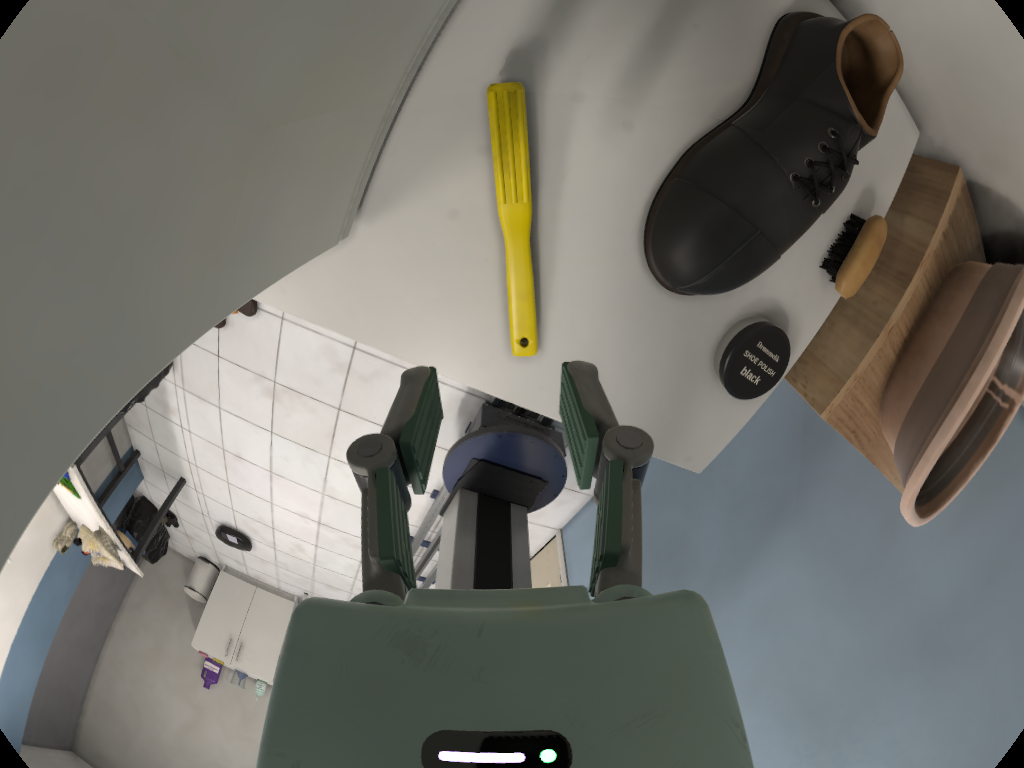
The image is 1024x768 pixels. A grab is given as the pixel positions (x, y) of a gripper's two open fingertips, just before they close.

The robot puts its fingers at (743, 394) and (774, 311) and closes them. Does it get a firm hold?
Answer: Yes

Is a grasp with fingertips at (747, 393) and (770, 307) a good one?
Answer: Yes

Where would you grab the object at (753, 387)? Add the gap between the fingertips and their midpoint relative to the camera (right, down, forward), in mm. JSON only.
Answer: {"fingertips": [[716, 390], [779, 316]], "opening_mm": 90, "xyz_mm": [210, -26, 284]}

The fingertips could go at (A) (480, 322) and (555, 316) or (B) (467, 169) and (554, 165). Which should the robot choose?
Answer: B

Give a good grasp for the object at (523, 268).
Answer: [[485, 236], [547, 231]]

